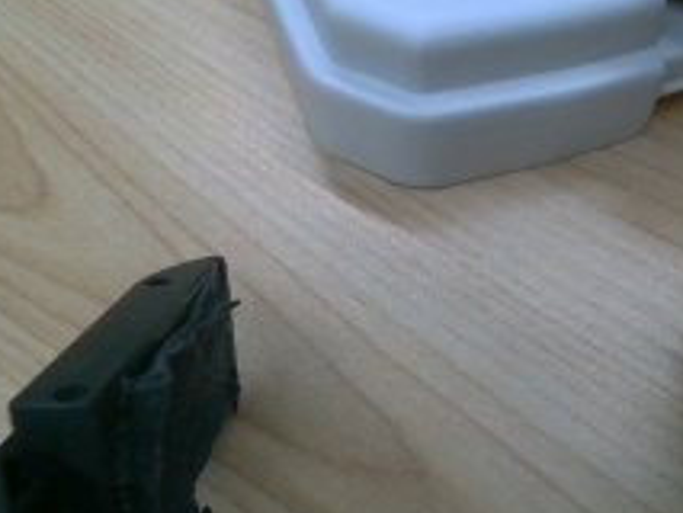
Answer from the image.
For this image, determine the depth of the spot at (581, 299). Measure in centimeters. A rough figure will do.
11 centimeters
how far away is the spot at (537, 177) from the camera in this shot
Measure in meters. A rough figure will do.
0.12 meters
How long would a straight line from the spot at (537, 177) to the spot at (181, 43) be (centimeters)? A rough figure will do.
8 centimeters
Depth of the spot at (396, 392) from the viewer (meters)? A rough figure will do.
0.11 meters
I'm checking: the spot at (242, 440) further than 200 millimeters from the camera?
no
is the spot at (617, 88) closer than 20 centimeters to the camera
yes
